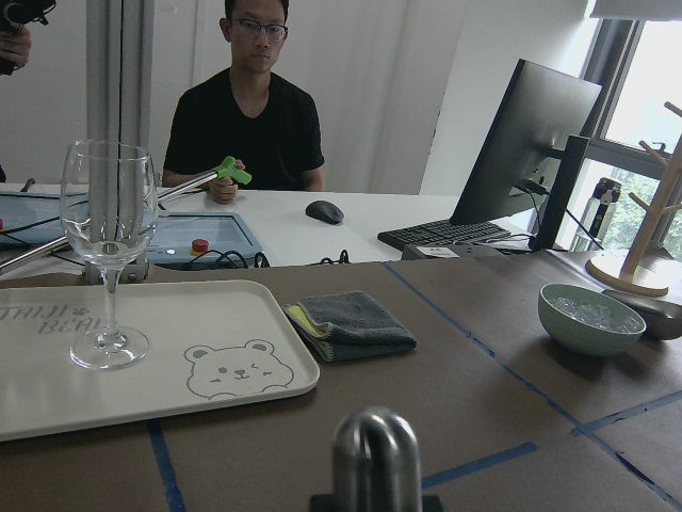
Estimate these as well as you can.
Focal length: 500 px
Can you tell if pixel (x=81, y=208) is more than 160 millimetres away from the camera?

yep

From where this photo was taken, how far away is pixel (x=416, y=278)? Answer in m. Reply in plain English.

Relative to the camera, pixel (x=416, y=278) sits at a depth of 0.783 metres.

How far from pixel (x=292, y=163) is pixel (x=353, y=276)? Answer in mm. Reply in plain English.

distance from pixel (x=353, y=276) to pixel (x=292, y=163) is roughly 910 millimetres

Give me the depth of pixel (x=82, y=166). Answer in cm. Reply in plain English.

From where the picture was taken, pixel (x=82, y=166) is about 39.4 centimetres away.

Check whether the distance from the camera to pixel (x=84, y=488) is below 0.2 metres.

nope

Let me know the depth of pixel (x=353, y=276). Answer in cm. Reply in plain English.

Looking through the camera, pixel (x=353, y=276) is about 74.8 centimetres away.

